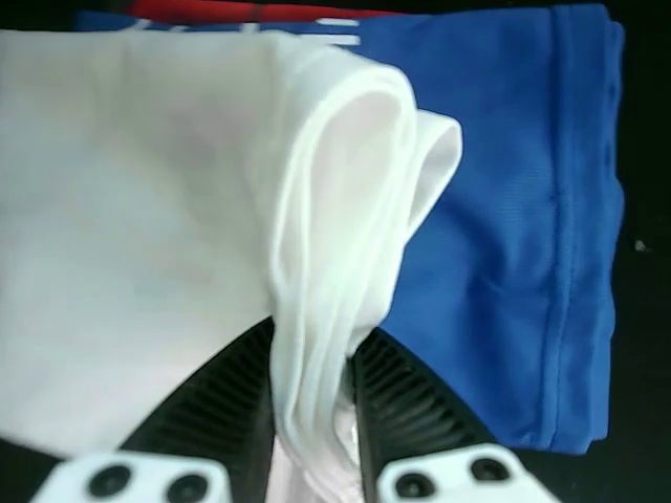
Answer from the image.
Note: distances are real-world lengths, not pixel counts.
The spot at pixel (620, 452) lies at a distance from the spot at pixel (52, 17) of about 351 mm.
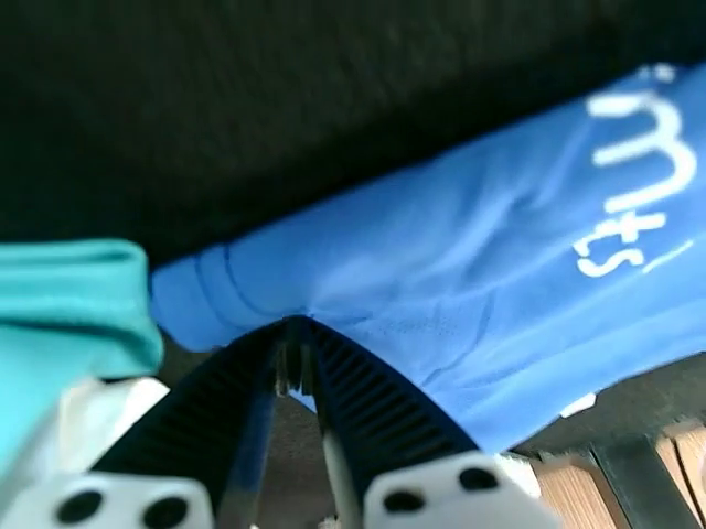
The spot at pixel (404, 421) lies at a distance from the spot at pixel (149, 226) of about 77 mm.
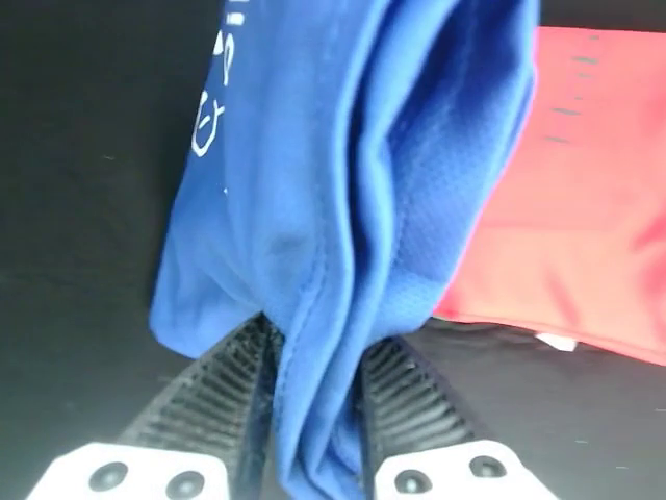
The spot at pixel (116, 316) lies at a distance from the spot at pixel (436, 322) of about 172 mm.
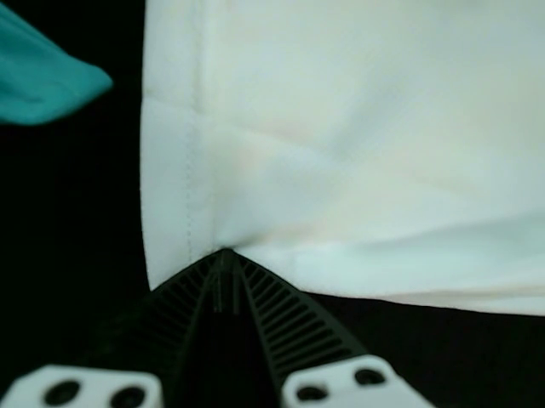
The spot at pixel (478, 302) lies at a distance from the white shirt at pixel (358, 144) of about 81 mm.
